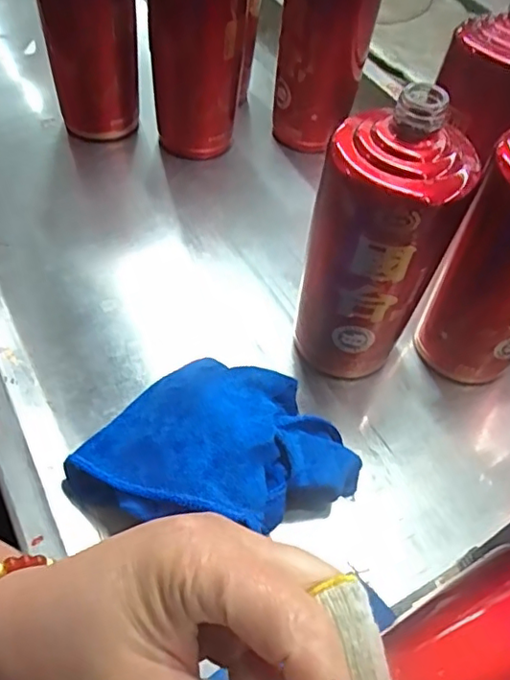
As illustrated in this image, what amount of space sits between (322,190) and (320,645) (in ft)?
0.86

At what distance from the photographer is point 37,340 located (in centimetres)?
42.6

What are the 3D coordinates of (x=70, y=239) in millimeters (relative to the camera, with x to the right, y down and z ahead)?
(-157, -85, 494)

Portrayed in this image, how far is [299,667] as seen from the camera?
5.79 inches

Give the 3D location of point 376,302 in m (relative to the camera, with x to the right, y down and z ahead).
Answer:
(0.073, -0.022, 0.351)

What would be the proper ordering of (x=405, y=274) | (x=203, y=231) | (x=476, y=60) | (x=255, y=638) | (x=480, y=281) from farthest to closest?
(x=203, y=231) > (x=476, y=60) > (x=480, y=281) > (x=405, y=274) > (x=255, y=638)

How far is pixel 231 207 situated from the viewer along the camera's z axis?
1.737 feet

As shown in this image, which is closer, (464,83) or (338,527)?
(338,527)

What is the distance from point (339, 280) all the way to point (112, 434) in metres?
0.17

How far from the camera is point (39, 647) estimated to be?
16.6 centimetres

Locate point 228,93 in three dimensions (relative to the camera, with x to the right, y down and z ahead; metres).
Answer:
(-0.025, -0.229, 0.547)

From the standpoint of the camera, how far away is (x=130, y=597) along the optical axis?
0.533 ft

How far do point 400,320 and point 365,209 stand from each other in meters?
0.10

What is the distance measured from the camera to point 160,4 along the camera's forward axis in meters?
0.49

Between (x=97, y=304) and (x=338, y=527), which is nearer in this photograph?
(x=338, y=527)

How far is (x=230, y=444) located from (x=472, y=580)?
144mm

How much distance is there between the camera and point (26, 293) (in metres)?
0.45

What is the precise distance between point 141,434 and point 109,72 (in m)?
0.40

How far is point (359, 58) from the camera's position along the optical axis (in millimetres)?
540

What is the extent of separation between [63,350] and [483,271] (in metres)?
0.29

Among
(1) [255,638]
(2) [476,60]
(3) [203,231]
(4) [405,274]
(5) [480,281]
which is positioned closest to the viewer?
(1) [255,638]

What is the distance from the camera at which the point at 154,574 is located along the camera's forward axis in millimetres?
163
